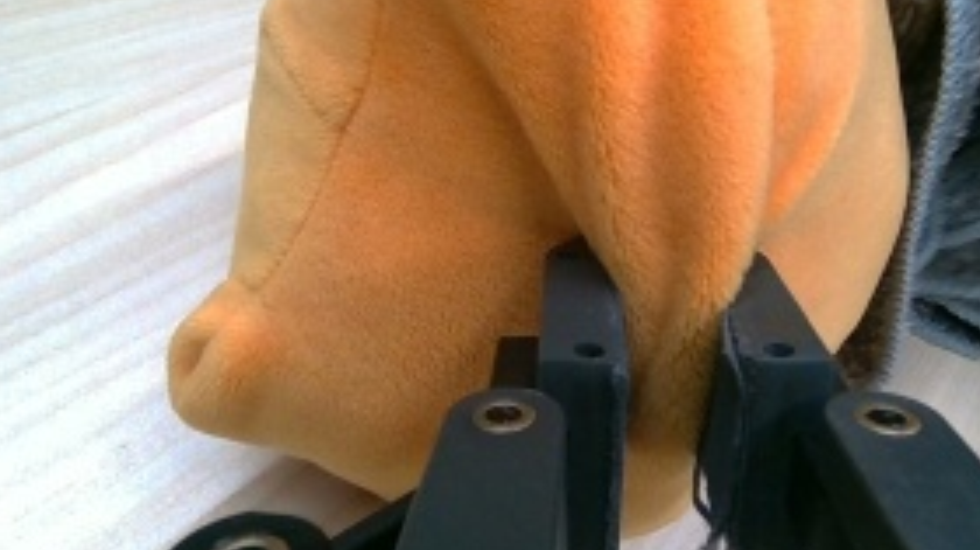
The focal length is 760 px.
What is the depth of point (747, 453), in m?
0.08
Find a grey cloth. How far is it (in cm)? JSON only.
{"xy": [978, 194], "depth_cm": 18.9}
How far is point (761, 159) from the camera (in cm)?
8.8
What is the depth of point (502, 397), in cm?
7.3
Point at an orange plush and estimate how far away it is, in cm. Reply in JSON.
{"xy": [544, 106], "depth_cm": 8.7}
